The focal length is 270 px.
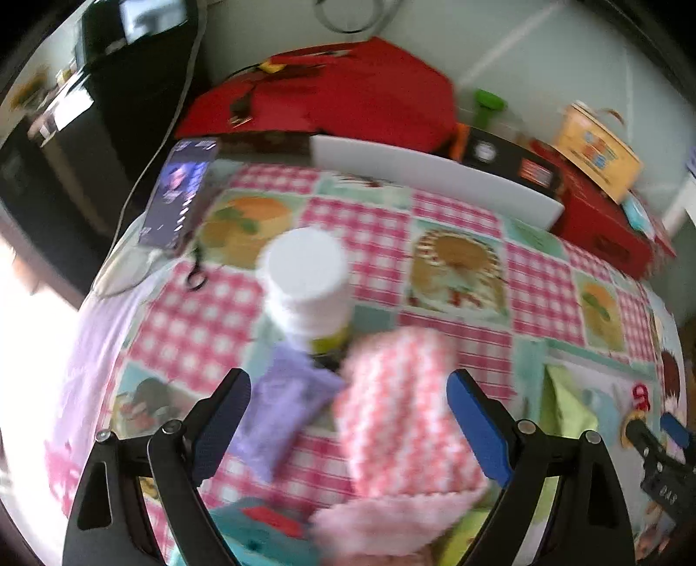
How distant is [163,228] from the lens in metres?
0.26

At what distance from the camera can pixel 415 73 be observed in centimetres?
33.3

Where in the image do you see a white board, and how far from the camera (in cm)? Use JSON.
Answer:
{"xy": [435, 173], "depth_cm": 33.6}

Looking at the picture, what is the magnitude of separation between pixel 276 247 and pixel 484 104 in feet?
1.85

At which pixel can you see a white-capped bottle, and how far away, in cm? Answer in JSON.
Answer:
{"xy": [309, 283], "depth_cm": 13.6}

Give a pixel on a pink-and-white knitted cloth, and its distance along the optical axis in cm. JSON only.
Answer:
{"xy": [400, 418], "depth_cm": 16.4}

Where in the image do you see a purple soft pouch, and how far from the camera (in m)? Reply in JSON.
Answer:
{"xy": [283, 413], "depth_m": 0.180}

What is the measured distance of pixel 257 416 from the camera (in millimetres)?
180

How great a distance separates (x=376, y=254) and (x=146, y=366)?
0.26 m

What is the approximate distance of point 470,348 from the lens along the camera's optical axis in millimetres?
224

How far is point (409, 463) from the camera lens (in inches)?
6.03

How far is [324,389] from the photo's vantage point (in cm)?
19.1

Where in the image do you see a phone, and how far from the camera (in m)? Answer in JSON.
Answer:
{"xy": [178, 196], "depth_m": 0.264}

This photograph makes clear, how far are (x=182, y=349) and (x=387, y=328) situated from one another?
0.618 ft

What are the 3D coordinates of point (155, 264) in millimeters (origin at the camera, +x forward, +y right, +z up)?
(256, -226, 42)

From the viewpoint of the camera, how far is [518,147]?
10.78 inches

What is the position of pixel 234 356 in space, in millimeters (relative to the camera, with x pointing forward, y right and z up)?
(213, -97, -49)

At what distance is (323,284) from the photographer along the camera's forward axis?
0.14 meters

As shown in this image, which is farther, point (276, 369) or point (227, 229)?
point (227, 229)

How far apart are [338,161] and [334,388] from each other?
1.054ft

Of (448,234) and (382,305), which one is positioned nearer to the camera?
(382,305)

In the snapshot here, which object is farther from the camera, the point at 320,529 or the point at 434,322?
the point at 434,322
